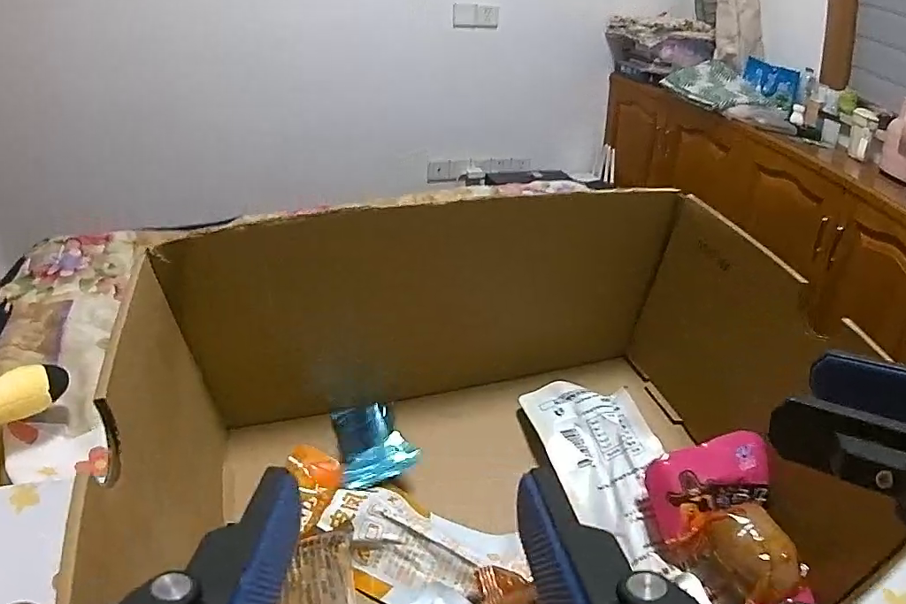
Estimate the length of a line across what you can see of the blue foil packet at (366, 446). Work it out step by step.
Physical size ≈ 3.6 cm
Opposite edges: (340, 451), (404, 439)
Size in the image = √((404 − 340)² + (451 − 439)²) = 65 px
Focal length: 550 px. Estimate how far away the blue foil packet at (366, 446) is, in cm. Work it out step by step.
Distance = focal length × physical size ÷ size in the image = 550 × 3.6 ÷ 65 = 30.5 cm
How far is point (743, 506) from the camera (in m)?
0.215
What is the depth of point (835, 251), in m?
1.064
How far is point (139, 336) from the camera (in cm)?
19.8
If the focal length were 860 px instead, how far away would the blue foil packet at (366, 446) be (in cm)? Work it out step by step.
Distance = focal length × physical size ÷ size in the image = 860 × 3.6 ÷ 65 = 47.6 cm
